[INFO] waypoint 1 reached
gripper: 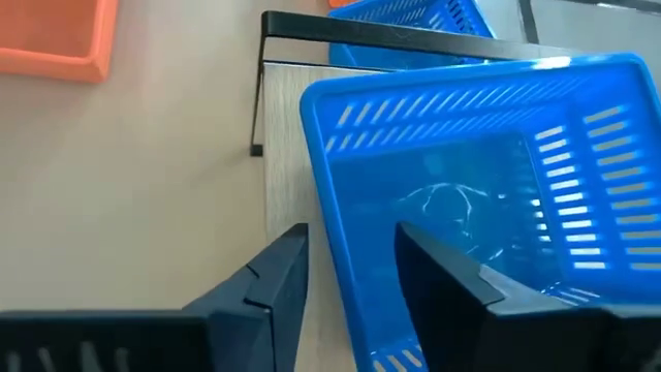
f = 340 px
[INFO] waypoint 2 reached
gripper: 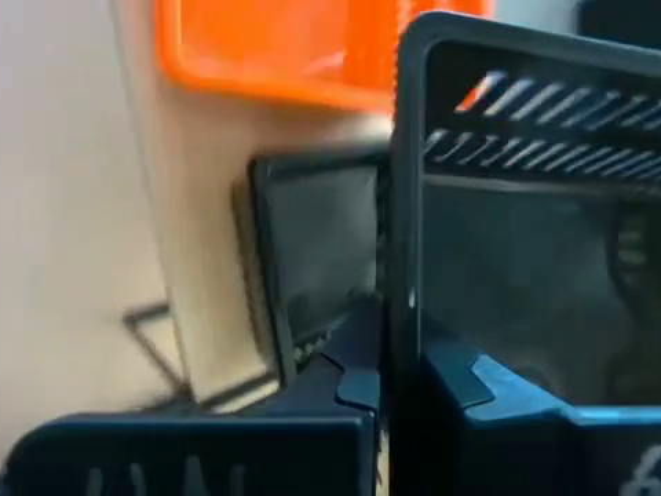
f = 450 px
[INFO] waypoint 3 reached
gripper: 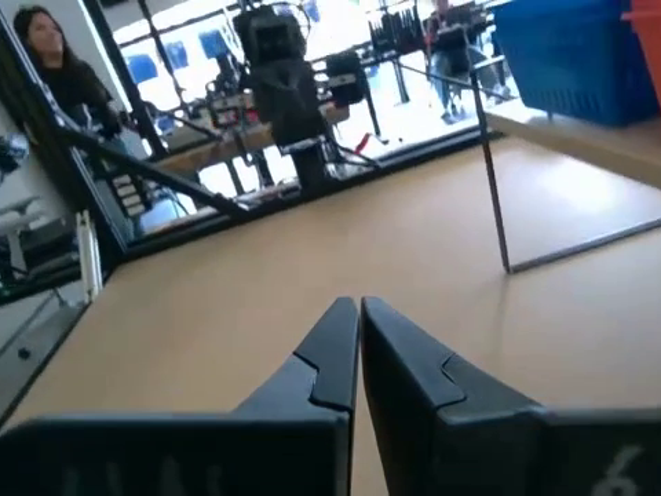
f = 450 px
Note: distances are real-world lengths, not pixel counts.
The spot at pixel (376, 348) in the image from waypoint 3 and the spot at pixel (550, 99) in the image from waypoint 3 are 27.7cm apart.
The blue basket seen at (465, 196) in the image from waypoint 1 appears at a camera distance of 18.9cm.
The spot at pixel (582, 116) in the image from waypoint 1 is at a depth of 18.1cm.
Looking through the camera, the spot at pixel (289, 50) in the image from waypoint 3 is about 52.9cm away.
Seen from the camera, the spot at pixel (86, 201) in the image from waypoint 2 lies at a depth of 31.7cm.
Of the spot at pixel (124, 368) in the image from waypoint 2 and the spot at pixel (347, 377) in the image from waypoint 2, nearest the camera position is the spot at pixel (347, 377) in the image from waypoint 2.
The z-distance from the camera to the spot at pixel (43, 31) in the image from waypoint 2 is 28.9cm.
